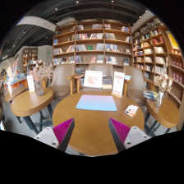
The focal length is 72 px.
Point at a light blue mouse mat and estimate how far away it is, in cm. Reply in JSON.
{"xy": [97, 103], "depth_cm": 50.8}
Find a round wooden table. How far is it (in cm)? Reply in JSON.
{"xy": [82, 123], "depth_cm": 32.5}
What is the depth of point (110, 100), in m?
0.543
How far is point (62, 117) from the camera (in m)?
0.356
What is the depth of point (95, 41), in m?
1.779
